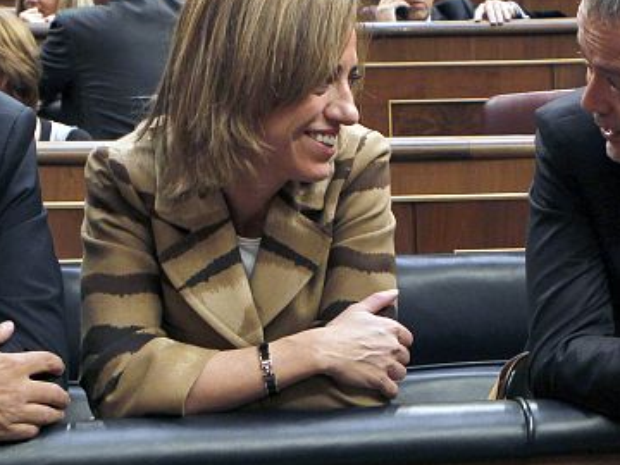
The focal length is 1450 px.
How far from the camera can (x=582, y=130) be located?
1.62m

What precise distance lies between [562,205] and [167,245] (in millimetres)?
438

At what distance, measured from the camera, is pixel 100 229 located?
1560mm

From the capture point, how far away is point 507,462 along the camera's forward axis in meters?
1.31

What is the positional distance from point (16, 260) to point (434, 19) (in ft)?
11.5

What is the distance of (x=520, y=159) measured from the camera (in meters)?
2.89

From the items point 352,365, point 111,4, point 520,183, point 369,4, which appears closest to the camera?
point 352,365

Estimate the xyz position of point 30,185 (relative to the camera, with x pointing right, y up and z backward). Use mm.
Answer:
(-303, 51, -1569)

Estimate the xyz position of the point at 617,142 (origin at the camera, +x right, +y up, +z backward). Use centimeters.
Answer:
(33, 10, -155)

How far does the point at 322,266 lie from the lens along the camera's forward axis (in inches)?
62.5

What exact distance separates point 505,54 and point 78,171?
5.65 feet

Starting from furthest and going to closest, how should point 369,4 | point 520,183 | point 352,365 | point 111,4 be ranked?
point 369,4 → point 111,4 → point 520,183 → point 352,365

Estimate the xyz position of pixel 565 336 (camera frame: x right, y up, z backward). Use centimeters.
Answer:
(27, -11, -153)

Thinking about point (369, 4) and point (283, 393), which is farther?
point (369, 4)

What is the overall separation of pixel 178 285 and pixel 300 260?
136 millimetres

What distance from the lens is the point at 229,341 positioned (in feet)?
5.02

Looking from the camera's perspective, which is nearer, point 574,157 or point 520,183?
point 574,157

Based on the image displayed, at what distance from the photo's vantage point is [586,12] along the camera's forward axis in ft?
5.19

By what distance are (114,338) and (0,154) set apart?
0.24 meters

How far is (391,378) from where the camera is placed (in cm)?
147

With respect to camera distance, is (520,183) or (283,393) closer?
(283,393)

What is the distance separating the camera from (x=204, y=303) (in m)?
1.54

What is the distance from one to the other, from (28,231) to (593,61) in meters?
0.63
